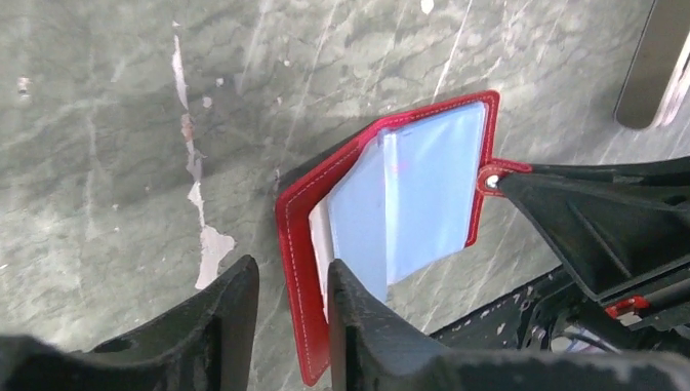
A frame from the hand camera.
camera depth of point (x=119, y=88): 14.5 cm.
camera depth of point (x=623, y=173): 23.9 cm.
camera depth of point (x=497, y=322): 38.5 cm.
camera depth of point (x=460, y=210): 26.5 cm.
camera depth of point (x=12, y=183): 13.6 cm.
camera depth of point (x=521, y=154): 30.3 cm.
